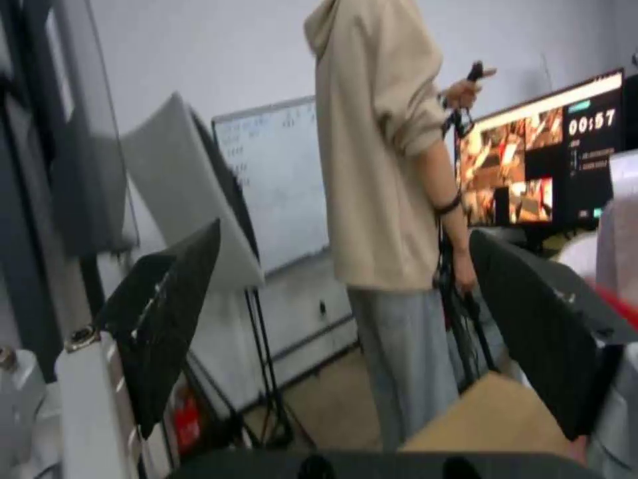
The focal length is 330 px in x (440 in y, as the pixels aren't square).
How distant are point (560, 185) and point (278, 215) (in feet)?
6.220

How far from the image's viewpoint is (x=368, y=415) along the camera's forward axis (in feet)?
6.960

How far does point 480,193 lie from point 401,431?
0.865 m

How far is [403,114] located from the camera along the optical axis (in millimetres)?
801

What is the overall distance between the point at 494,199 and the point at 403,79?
2.715 feet

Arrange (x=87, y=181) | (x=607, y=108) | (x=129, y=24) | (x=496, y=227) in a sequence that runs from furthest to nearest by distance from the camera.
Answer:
(x=129, y=24) → (x=496, y=227) → (x=607, y=108) → (x=87, y=181)

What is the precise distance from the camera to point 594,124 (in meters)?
1.078

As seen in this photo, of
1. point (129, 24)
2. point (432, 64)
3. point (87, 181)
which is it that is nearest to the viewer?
point (87, 181)

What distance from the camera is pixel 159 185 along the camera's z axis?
1.385 meters

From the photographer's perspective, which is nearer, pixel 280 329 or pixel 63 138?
pixel 63 138

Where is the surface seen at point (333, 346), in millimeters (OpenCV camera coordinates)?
(126, 717, 2936)

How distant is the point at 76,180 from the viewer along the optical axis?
369mm

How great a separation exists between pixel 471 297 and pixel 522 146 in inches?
23.43

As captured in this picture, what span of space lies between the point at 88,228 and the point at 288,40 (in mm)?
2797

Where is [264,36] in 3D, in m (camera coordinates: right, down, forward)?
(-0.468, -1.309, 2.765)

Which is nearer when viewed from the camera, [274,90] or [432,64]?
[432,64]

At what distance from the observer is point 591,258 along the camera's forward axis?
343 mm

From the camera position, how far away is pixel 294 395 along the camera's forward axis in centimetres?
260.1

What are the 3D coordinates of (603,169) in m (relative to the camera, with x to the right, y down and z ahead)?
(0.934, -0.175, 1.056)

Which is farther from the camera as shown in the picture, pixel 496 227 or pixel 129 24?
pixel 129 24

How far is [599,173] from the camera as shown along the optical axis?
106.3cm

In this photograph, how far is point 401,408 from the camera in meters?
1.107

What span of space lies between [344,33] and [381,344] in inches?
27.48
